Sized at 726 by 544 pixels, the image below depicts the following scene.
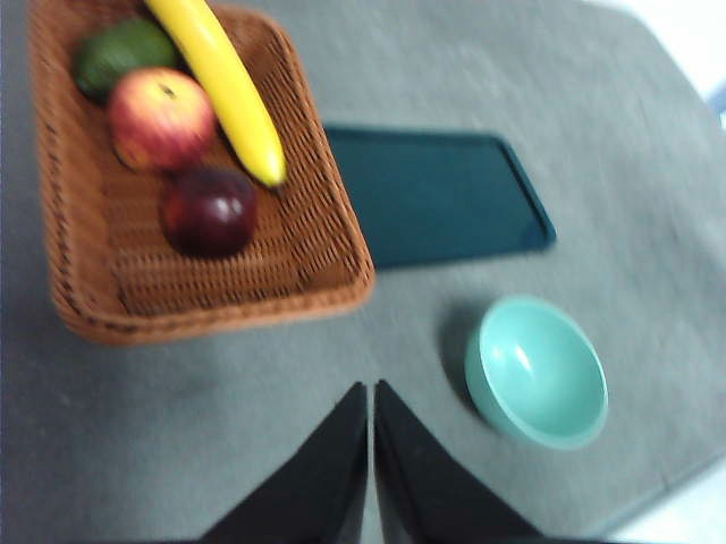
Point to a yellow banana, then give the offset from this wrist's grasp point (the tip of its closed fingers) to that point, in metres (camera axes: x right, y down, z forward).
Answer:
(225,86), offset (-0.114, -0.174, 0.278)

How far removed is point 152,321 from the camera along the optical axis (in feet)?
0.947

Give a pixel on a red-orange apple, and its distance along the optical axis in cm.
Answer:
(160, 117), 34.4 cm

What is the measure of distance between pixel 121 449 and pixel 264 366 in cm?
10.1

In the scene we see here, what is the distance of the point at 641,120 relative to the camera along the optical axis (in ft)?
2.663

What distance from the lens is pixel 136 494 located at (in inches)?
11.82

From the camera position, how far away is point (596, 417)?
1.321 ft

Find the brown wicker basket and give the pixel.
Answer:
(244, 297)

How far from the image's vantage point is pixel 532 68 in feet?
2.457

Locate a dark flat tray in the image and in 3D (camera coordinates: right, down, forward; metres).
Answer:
(437, 193), at (0.067, -0.082, 0.528)

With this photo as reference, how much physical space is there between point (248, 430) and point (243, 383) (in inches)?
1.25

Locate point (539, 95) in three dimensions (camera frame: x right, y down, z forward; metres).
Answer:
(0.233, -0.246, 0.718)

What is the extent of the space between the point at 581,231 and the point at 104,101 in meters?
0.500

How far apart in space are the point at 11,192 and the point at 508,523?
0.399 meters

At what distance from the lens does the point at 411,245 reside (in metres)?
0.477

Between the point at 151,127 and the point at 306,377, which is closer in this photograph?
the point at 151,127

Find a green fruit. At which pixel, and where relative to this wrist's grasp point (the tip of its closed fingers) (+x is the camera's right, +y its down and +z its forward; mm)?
(123, 51), offset (-180, -189, 249)

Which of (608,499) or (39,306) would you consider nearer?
(39,306)

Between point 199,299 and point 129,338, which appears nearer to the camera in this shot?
point 129,338

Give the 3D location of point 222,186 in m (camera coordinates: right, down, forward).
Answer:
(-0.099, -0.057, 0.342)

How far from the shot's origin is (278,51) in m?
0.450

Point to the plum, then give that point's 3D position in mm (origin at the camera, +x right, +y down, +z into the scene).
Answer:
(210, 211), at (-105, -40, 336)

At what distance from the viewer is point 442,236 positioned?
501 millimetres
